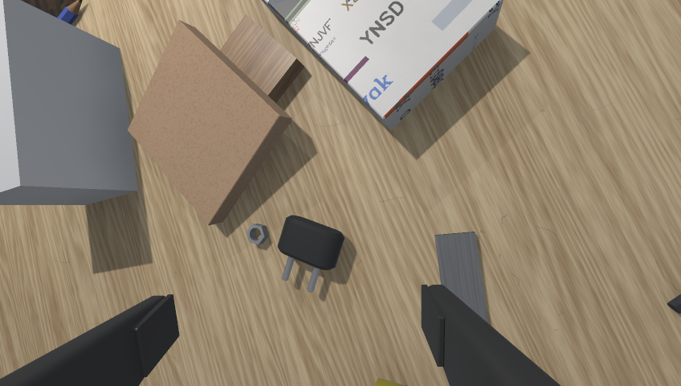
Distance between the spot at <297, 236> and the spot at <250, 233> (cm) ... 4.5
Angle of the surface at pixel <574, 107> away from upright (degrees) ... 90
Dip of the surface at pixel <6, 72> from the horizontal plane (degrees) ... 2
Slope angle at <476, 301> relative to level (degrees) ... 0
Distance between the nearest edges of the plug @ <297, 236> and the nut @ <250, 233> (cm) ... 1.4
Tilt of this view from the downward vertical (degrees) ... 18
